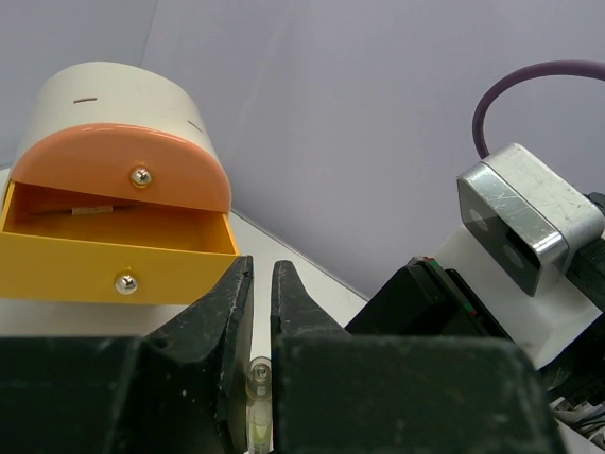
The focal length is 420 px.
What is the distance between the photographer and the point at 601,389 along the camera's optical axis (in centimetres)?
25.8

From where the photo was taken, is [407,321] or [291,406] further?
[407,321]

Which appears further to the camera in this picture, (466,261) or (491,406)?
(466,261)

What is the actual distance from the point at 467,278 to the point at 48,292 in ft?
1.191

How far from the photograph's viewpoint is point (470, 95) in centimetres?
62.9

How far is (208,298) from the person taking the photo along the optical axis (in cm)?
10.3

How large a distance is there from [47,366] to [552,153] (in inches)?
27.87

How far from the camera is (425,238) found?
74.5cm

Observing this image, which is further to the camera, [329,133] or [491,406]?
[329,133]

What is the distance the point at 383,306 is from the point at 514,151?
77mm

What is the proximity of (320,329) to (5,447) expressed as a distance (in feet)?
0.202

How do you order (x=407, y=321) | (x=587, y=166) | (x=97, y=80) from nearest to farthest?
(x=407, y=321) < (x=97, y=80) < (x=587, y=166)

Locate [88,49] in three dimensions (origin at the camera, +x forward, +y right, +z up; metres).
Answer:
(0.678, -0.362, 0.301)

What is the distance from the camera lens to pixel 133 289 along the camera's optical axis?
0.387 m

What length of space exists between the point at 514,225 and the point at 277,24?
26.00 inches

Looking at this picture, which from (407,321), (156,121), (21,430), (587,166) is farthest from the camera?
(587,166)

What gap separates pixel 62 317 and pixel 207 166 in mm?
256

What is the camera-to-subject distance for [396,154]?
0.704 meters

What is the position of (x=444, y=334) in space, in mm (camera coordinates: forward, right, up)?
(172, 57, -44)

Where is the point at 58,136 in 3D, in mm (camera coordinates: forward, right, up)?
(359, -218, 81)

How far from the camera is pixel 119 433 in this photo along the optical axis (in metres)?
0.033

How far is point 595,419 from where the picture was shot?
74.5 centimetres

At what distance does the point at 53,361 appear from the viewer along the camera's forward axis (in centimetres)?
3.2
